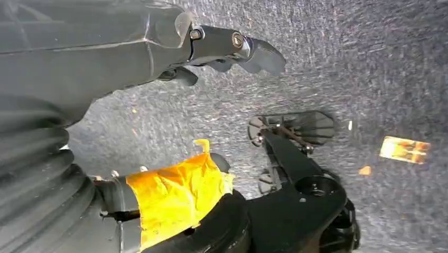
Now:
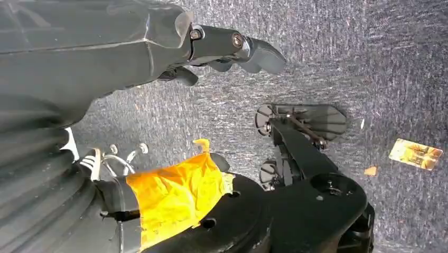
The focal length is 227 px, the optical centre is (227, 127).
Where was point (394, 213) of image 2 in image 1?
[395, 210]
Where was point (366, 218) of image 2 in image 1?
[347, 214]
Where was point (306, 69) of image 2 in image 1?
[290, 79]
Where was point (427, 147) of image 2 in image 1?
[414, 142]
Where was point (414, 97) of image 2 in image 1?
[394, 95]
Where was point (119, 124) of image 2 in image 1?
[119, 149]
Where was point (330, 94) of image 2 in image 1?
[316, 100]
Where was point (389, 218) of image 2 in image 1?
[390, 216]
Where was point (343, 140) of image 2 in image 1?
[334, 143]
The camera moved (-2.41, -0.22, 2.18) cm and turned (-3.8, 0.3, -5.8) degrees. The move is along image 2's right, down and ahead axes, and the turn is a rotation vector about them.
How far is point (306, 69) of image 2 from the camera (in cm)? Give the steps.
Same point in image 1: (290, 79)
Lens distortion: small
Without the rotation = (290, 79) rotated by (3.8, -0.3, 5.8) degrees = (295, 70)
Parallax in x = 295 - 306 = -11 px
Pixels from centre = 295 - 227 = 68 px
Depth = (focal length · move right - pixels from centre · move ahead) / parallax = (227 · (-2.41) - 68 · 2.18) / (-11) = (-547.07 - 148.24) / (-11) = -695.31 / (-11) = 63.2 cm
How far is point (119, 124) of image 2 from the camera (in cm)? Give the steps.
Same point in image 1: (119, 149)
Lens distortion: small
Without the rotation = (119, 149) rotated by (3.8, -0.3, 5.8) degrees = (117, 123)
Parallax in x = 117 - 119 = -2 px, too small to triangulate
Depth ≈ 105.8 cm
